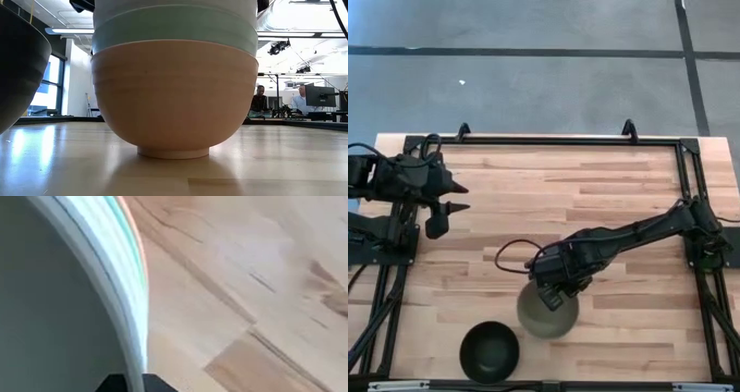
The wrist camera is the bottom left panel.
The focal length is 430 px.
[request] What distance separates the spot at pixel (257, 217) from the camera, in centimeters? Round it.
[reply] Maybe 24 centimeters.
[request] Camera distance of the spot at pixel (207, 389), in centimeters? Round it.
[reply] Roughly 27 centimeters.
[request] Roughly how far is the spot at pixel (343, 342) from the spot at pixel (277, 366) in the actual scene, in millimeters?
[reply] Roughly 38 millimeters in a straight line.
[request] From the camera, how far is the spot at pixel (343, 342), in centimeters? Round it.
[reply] Its depth is about 26 centimeters.
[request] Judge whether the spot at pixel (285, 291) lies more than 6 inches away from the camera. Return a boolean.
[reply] true
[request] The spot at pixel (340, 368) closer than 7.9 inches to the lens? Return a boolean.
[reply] false
